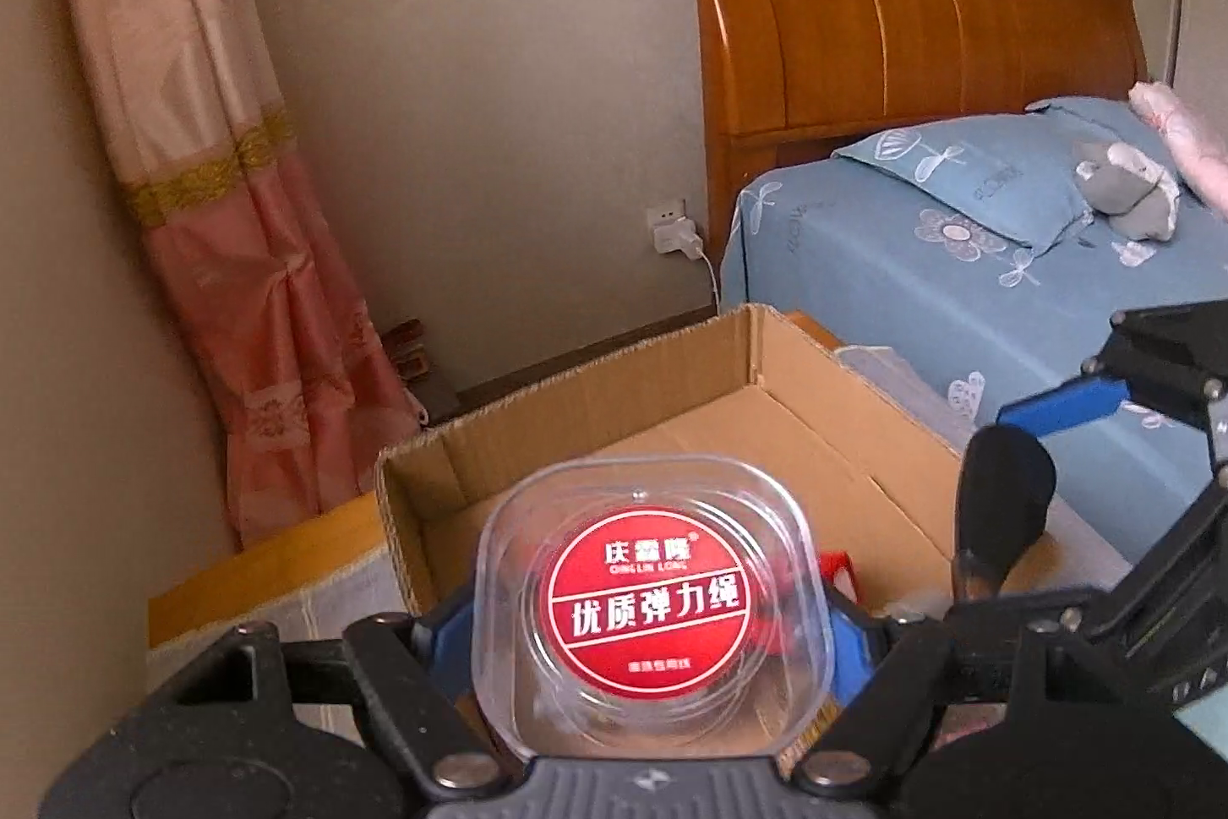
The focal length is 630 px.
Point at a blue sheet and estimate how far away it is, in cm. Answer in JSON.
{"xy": [834, 240], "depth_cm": 81.1}
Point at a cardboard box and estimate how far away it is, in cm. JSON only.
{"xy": [740, 384], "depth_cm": 39.8}
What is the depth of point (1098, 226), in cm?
80.4
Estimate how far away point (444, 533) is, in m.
0.329
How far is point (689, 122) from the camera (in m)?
1.018
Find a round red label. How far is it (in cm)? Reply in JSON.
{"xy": [646, 602], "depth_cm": 12.6}
